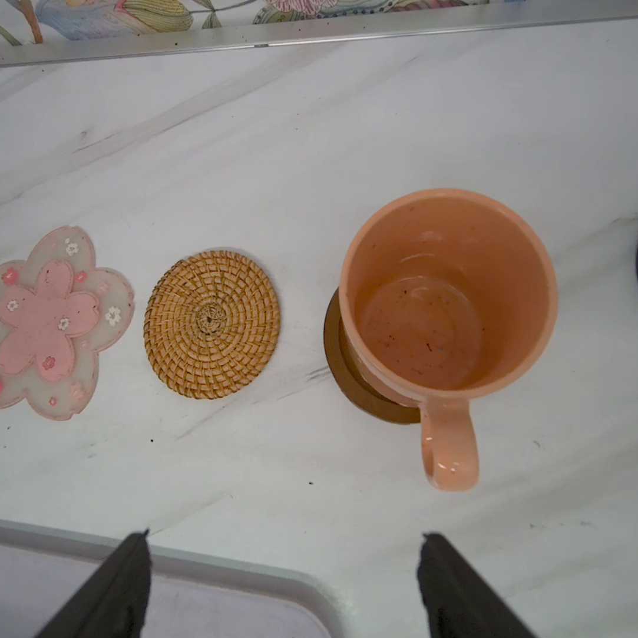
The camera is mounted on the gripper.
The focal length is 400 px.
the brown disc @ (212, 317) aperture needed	10.6 centimeters.
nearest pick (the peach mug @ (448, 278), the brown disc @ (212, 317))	The peach mug.
